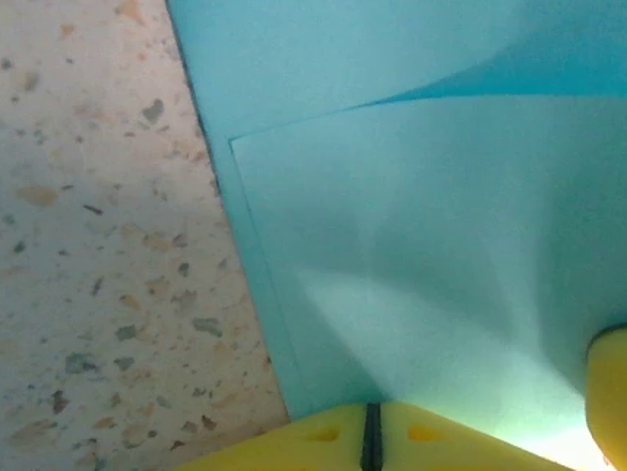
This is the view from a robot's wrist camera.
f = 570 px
Query: How far does the spot at (307, 78) lie from the point of view of this shot? Round it.
Result: Close to 0.07 metres.
Query: If I'm looking through this camera, how far away is the spot at (246, 123)? Round it.
Result: 0.07 metres from the camera.
Query: Need depth of the spot at (206, 225) from the camera. Round it.
Result: I'd estimate 0.07 metres.
Query: How far is the spot at (161, 442) located from the spot at (246, 123)? Round it.
Result: Best guess: 0.04 metres.
